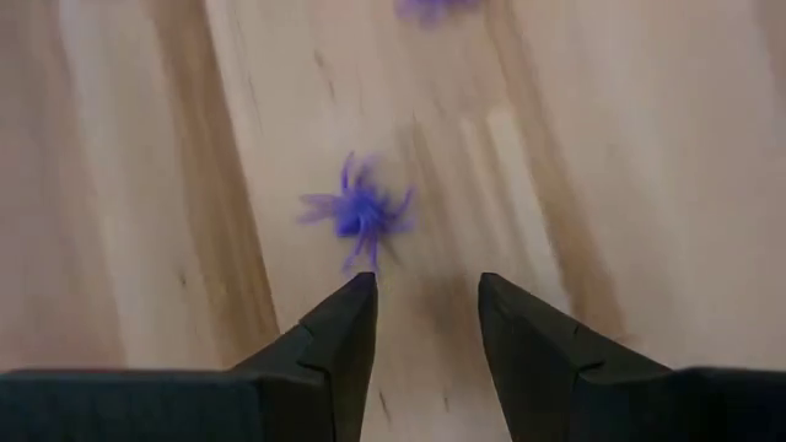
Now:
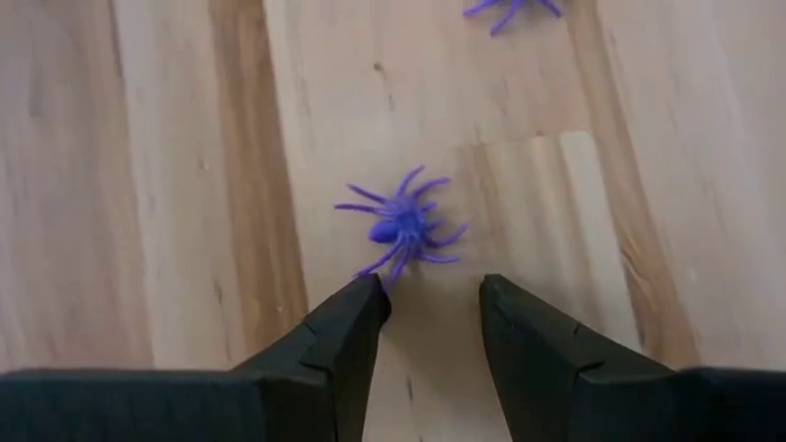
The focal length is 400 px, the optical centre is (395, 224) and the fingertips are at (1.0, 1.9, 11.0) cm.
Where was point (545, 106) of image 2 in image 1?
[471, 89]
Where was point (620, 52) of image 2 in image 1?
[529, 40]
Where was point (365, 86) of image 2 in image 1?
[308, 79]
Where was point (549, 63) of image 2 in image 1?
[471, 51]
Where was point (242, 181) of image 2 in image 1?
[197, 172]
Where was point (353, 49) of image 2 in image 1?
[294, 44]
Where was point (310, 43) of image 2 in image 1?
[253, 42]
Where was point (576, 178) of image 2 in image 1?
[501, 152]
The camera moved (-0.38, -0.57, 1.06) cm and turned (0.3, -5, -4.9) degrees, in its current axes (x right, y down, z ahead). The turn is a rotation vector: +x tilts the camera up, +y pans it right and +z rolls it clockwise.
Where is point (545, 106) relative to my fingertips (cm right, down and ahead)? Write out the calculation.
Same point in image 1: (471, 89)
Lens distortion: small
With the camera's turn undone = (471, 89) rotated by (-0.3, 5, 4.9) degrees = (519, 97)
Disparity in x = 519 − 545 = -26 px
Pixels from centre = 519 − 395 = 124 px
Depth = (focal length × move right − pixels from centre × move ahead) / disparity = (400 × (-0.38) − 124 × 1.06) / (-26) = (-152 − 131.44) / (-26) = -283.44 / (-26) = 10.9 cm
Right of the camera = (x − centre x) × depth / focal length = (545 − 395) × 10.9 / 400 = 4.1 cm
Down from the camera = (y − centre y) × depth / focal length = (106 − 224) × 10.9 / 400 = -3.2 cm
Offset = (right, down, depth) − fingertips = (4.1, -3.2, 10.9) − (1.0, 1.9, 11.0) = (3.1, -5.1, -0.1) cm
Is that point where the fingertips would close? no
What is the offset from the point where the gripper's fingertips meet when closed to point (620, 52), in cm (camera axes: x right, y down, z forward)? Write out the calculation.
Same point in image 1: (529, 40)
Lens distortion: small
With the camera's turn undone = (529, 40) rotated by (-0.3, 5, 4.9) degrees = (585, 50)
Disparity in x = 585 − 620 = -35 px
Pixels from centre = 585 − 395 = 190 px
Depth = (focal length × move right − pixels from centre × move ahead) / disparity = (400 × (-0.38) − 190 × 1.06) / (-35) = (-152 − 201.4) / (-35) = -353.4 / (-35) = 10.1 cm
Right of the camera = (x − centre x) × depth / focal length = (620 − 395) × 10.1 / 400 = 5.7 cm
Down from the camera = (y − centre y) × depth / focal length = (52 − 224) × 10.1 / 400 = -4.3 cm
Offset = (right, down, depth) − fingertips = (5.7, -4.3, 10.1) − (1.0, 1.9, 11.0) = (4.7, -6.2, -0.9) cm
Is that point where the fingertips would close? no
